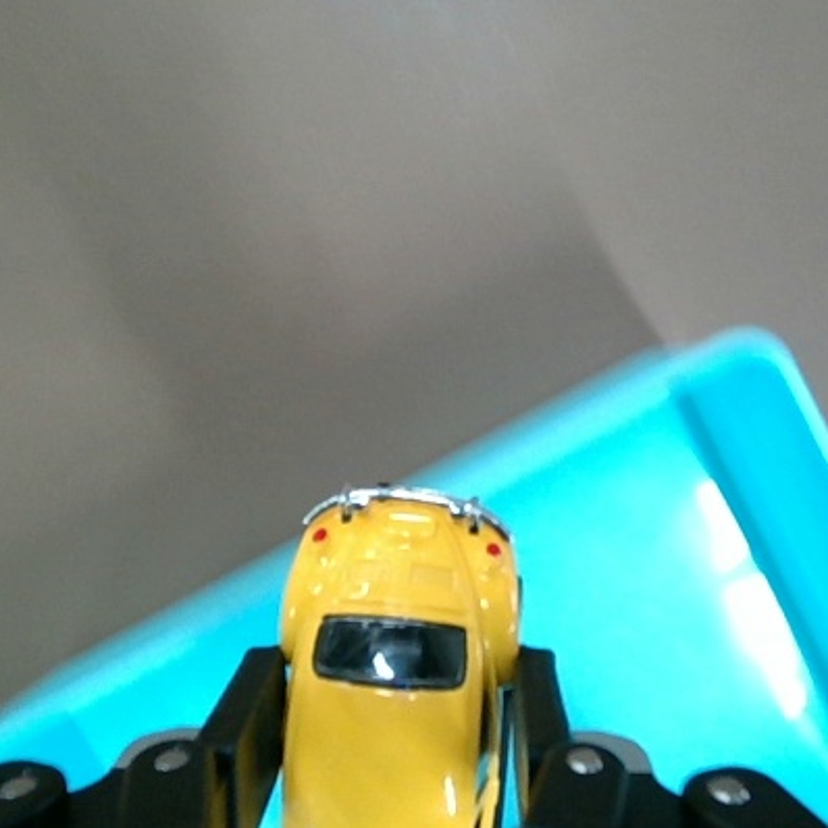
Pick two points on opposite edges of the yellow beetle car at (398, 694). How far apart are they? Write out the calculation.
Actual size ~ 3.8 cm
Edge pixels: (287, 691), (502, 697)
Size in pixels = sqrt((502 - 287)**2 + (697 - 691)**2) = 215 px
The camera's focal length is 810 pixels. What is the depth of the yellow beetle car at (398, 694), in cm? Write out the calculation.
Distance from the camera = focal length * actual size / size in pixels = 810 * 3.8 / 215 = 14.3 cm
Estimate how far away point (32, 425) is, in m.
0.328
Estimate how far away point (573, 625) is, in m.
0.339
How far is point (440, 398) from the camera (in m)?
0.328
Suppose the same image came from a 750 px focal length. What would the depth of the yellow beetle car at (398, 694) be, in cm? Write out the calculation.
Distance from the camera = focal length * actual size / size in pixels = 750 * 3.8 / 215 = 13.3 cm
